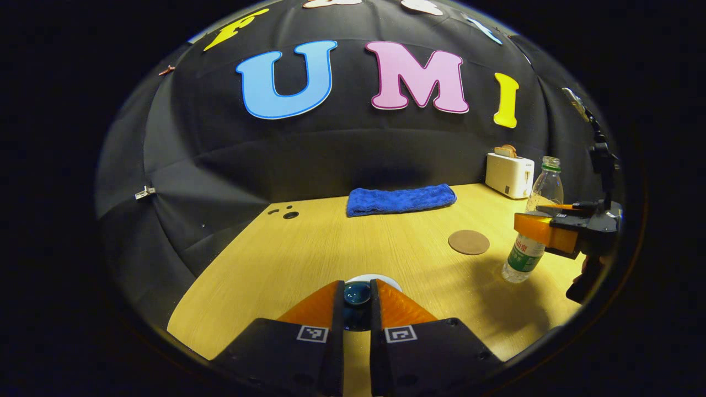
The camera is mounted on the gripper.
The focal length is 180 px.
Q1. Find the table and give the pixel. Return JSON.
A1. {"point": [309, 253]}

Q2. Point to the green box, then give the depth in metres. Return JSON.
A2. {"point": null, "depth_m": null}

